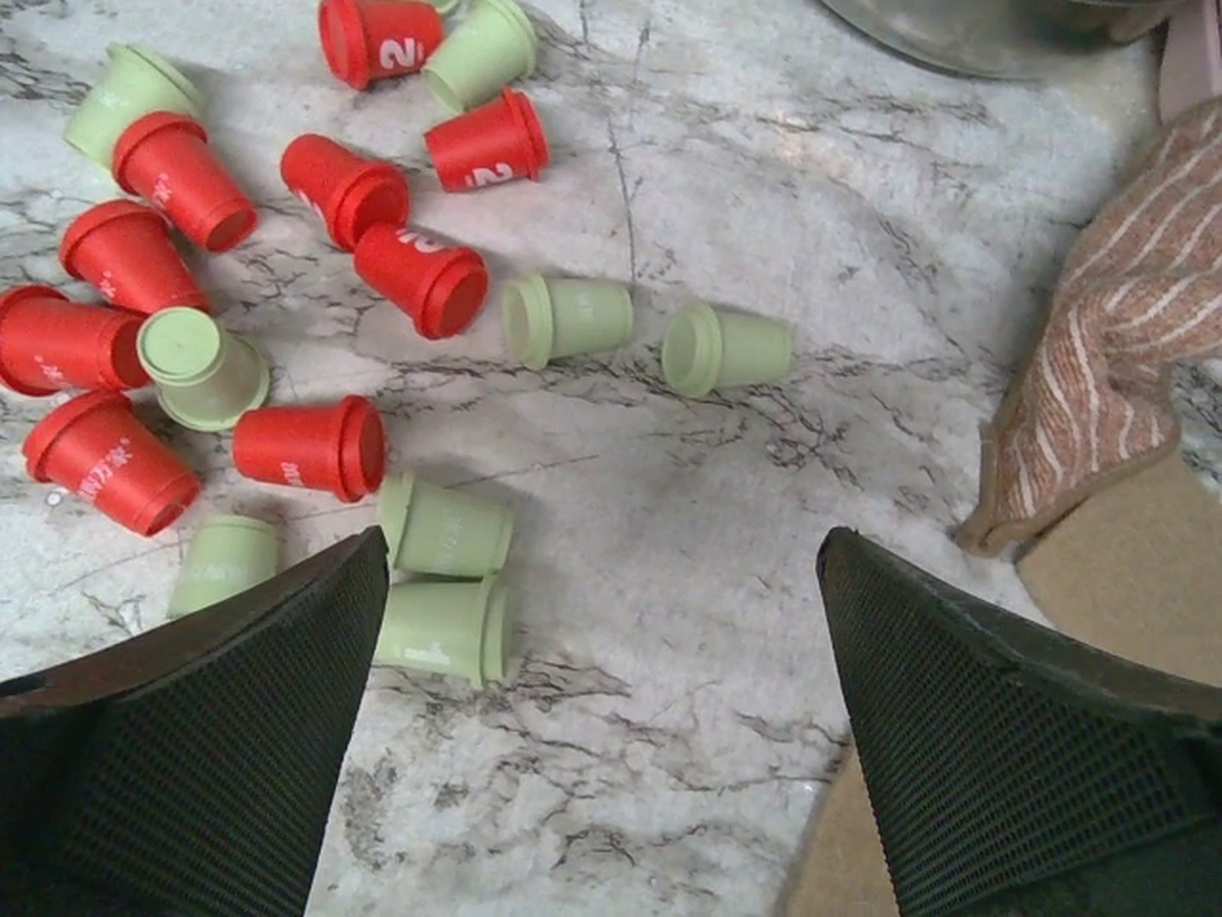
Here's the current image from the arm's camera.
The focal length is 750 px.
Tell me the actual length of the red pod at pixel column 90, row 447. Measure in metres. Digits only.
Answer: 0.047
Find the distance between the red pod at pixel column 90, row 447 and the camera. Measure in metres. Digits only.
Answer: 0.228
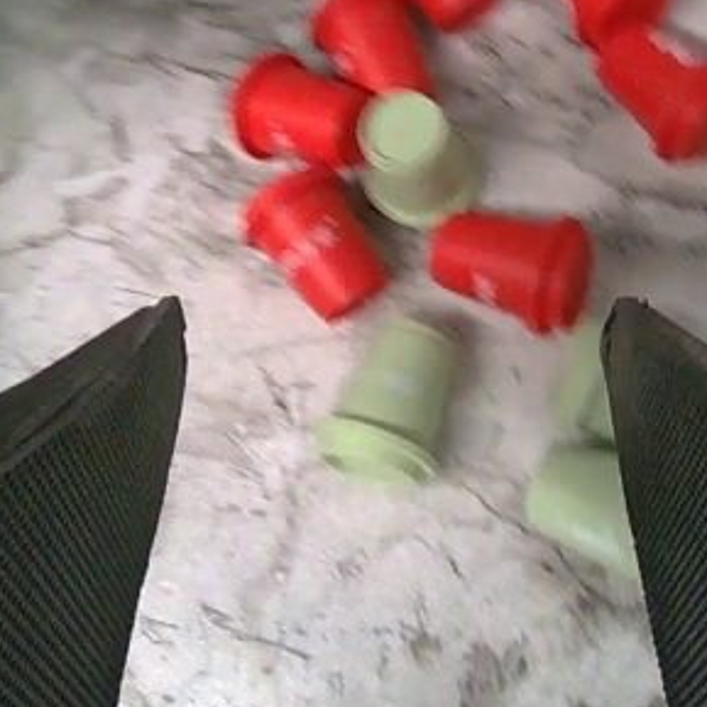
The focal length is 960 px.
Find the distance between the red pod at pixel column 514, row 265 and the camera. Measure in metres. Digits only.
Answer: 0.269
